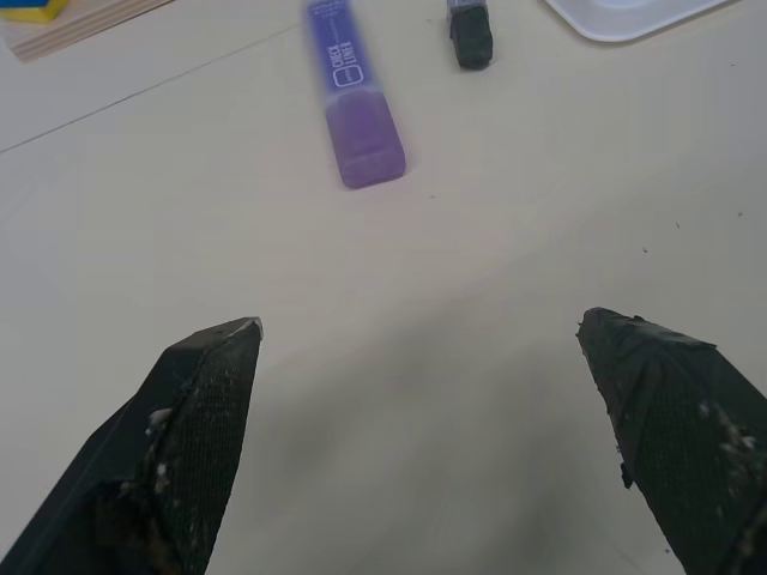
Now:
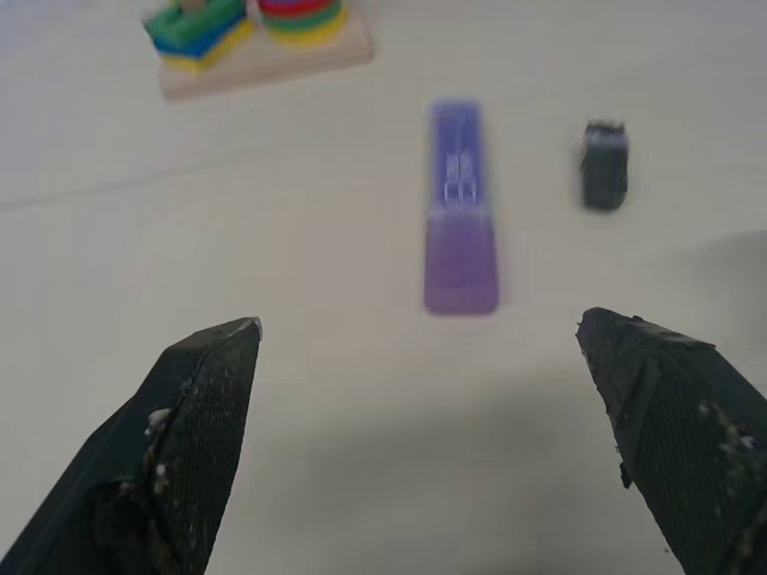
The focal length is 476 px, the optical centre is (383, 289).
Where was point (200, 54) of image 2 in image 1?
[46, 3]
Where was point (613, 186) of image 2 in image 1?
[480, 42]
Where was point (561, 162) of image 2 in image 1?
[433, 35]
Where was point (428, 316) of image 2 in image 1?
[348, 193]
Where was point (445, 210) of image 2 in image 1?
[338, 94]
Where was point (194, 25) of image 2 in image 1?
out of view
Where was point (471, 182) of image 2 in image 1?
[356, 66]
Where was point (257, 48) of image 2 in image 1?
out of view
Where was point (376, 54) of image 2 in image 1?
out of view
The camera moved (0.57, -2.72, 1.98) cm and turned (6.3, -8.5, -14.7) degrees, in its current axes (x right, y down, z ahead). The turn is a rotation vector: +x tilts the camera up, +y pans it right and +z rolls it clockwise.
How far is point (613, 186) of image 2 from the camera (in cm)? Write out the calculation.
Match in image 1: (480, 42)
Lens distortion: small
With the camera's turn undone = (480, 42) rotated by (-6.3, 8.5, 14.7) degrees = (604, 135)
Parallax in y = 135 - 186 = -51 px
Pixels from centre = 135 - 289 = -154 px
Depth = (focal length * move down - pixels from centre * move ahead) / parallax = (476 * (-2.72) - (-154) * 1.98) / (-51) = (-1294.72 - (-304.92)) / (-51) = -989.8 / (-51) = 19.4 cm
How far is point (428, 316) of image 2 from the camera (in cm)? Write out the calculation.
Match in image 1: (348, 193)
Lens distortion: small
With the camera's turn undone = (348, 193) rotated by (-6.3, 8.5, 14.7) degrees = (437, 249)
Parallax in y = 249 - 316 = -67 px
Pixels from centre = 249 - 289 = -40 px
Depth = (focal length * move down - pixels from centre * move ahead) / parallax = (476 * (-2.72) - (-40) * 1.98) / (-67) = (-1294.72 - (-79.2)) / (-67) = -1215.52 / (-67) = 18.1 cm
